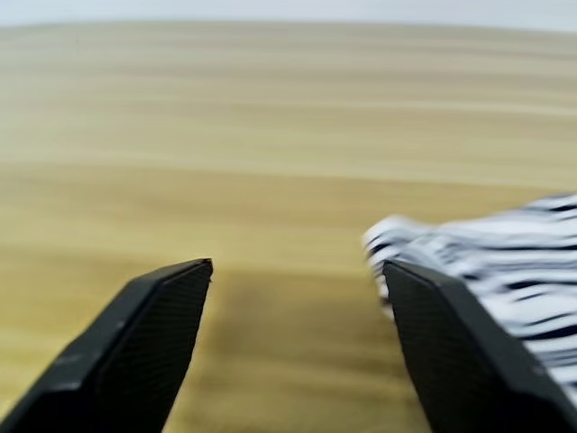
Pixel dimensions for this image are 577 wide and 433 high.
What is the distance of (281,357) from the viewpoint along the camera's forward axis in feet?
0.329

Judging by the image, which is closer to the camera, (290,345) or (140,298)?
(140,298)

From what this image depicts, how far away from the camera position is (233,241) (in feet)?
0.450

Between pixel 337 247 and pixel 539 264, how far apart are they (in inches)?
3.53

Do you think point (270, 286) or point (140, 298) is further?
point (270, 286)

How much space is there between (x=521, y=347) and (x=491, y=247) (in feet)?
0.292

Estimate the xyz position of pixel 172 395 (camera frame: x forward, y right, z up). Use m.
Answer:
(0.074, -0.032, -0.044)

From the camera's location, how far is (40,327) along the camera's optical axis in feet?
0.380

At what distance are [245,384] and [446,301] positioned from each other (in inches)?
2.79

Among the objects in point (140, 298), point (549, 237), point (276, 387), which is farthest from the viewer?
point (549, 237)

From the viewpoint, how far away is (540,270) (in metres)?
0.120

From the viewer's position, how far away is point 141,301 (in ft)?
0.206

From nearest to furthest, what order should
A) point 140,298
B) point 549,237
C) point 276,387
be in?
point 140,298 → point 276,387 → point 549,237

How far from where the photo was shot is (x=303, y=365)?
98 mm

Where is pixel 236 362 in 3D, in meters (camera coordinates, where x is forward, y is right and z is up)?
(0.100, -0.020, -0.047)

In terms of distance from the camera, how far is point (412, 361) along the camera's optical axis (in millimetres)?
77

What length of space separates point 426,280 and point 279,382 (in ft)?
0.199

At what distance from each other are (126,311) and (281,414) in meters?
0.061

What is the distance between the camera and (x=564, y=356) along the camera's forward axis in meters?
0.099

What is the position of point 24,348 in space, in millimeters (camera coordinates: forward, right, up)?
(111, -111, -48)

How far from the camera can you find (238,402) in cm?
9.1

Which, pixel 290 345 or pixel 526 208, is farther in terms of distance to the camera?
pixel 526 208

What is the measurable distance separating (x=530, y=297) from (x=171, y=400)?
139 mm
